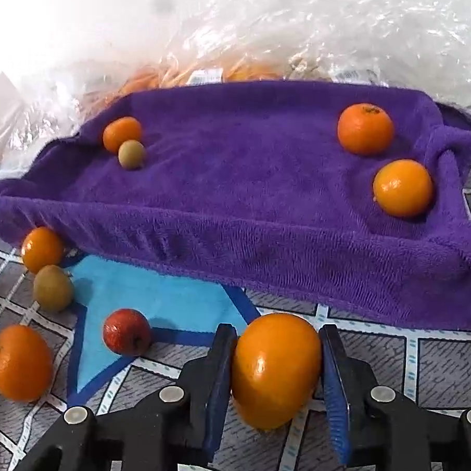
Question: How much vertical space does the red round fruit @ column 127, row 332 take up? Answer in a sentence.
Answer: The red round fruit @ column 127, row 332 stands 1.9 cm high.

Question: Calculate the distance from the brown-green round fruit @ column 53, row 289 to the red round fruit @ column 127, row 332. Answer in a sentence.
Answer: Measured point to point, the brown-green round fruit @ column 53, row 289 and the red round fruit @ column 127, row 332 are 6.5 cm apart.

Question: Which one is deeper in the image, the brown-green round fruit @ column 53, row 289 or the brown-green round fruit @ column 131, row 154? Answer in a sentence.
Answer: Between the brown-green round fruit @ column 53, row 289 and the brown-green round fruit @ column 131, row 154, the one that lies farther from the camera is the brown-green round fruit @ column 131, row 154.

